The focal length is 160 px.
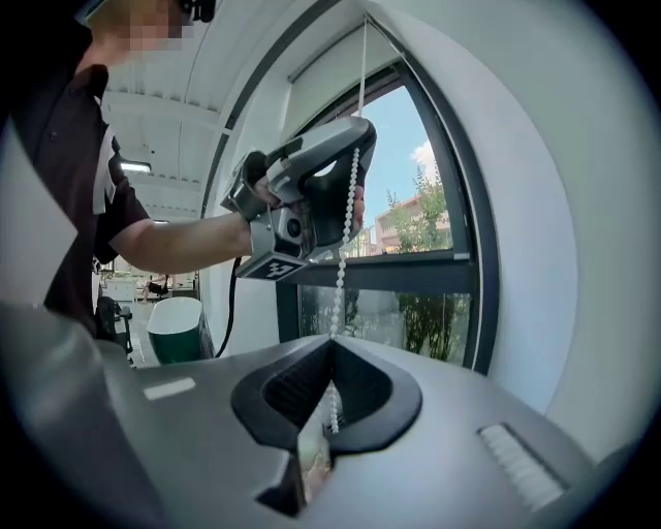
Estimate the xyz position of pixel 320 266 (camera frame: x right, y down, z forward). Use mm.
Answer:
(-49, 17, 549)

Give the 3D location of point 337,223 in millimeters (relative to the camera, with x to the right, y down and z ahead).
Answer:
(3, -40, 162)

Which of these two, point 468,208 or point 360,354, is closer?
point 360,354

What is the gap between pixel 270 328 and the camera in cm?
66.9

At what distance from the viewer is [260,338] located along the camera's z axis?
0.638 metres

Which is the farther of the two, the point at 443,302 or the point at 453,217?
the point at 443,302

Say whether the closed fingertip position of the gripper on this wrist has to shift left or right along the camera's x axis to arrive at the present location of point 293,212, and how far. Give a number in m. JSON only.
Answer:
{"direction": "left", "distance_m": 0.037}

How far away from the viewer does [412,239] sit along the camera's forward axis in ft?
1.232

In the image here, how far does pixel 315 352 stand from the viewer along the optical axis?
8.8 centimetres

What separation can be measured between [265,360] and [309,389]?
3.6 cm

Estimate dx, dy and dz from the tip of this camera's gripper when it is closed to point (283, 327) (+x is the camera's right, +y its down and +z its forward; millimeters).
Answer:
(-243, 268, 603)

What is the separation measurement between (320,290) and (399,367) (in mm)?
601

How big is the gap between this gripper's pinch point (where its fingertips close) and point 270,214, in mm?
119

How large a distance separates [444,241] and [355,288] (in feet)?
0.878

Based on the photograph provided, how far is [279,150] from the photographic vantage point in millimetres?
128

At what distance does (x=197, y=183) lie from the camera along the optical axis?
2.327 m

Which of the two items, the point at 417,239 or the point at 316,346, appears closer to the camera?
the point at 316,346

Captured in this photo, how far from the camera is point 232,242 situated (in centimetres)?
17.6

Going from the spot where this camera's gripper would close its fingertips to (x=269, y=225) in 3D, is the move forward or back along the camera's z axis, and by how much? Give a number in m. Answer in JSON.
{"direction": "forward", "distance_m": 0.032}

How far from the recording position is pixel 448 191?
28.1cm

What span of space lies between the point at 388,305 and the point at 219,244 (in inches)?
17.00

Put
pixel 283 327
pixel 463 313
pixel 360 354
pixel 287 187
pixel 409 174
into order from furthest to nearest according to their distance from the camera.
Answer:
pixel 283 327 → pixel 409 174 → pixel 463 313 → pixel 287 187 → pixel 360 354

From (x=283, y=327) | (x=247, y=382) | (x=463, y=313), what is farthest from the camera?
(x=283, y=327)

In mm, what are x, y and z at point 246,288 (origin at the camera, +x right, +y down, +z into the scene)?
(-367, 114, 594)

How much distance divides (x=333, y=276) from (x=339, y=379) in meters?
0.418

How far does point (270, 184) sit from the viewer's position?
0.135 meters

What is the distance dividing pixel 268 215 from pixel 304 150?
0.069 metres
